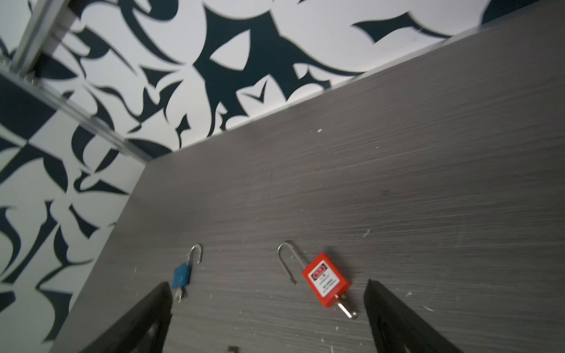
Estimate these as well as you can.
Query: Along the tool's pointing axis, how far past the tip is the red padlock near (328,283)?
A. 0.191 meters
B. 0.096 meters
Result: B
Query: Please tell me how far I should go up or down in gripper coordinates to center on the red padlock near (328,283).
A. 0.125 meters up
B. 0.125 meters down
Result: B
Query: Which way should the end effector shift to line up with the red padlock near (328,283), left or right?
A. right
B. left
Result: A
